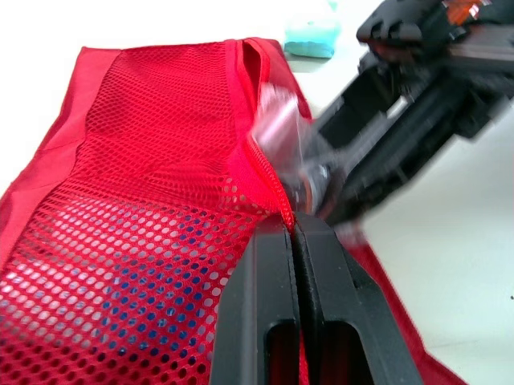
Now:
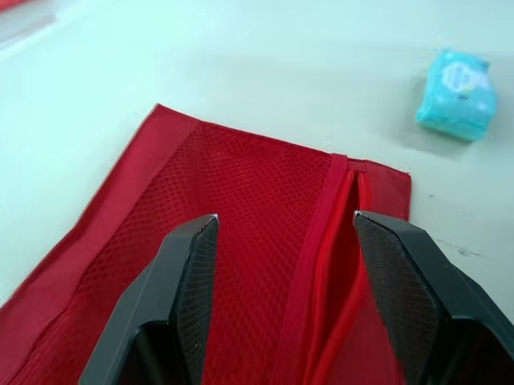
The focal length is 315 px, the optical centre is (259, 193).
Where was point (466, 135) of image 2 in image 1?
[321, 54]
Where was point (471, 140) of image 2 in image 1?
[327, 58]
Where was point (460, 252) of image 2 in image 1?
hidden
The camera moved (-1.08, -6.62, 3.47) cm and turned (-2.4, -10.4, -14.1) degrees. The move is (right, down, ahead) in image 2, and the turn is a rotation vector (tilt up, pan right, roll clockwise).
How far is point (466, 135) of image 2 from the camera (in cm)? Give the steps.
In image 1: (321, 54)
Lens distortion: small
Without the rotation = (321, 54) rotated by (2.4, 10.4, 14.1) degrees = (422, 57)
Parallax in y = 57 - 135 = -78 px
Pixels from centre = 57 - 193 = -136 px
Depth = (focal length * move down - pixels from centre * move ahead) / parallax = (315 * (-6.62) - (-136) * 3.47) / (-78) = (-2085.3 - (-471.92)) / (-78) = -1613.38 / (-78) = 20.7 cm
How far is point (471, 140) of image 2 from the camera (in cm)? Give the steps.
In image 1: (327, 58)
Lens distortion: small
Without the rotation = (327, 58) rotated by (2.4, 10.4, 14.1) degrees = (428, 62)
Parallax in y = 62 - 140 = -78 px
Pixels from centre = 62 - 193 = -131 px
Depth = (focal length * move down - pixels from centre * move ahead) / parallax = (315 * (-6.62) - (-131) * 3.47) / (-78) = (-2085.3 - (-454.57)) / (-78) = -1630.73 / (-78) = 20.9 cm
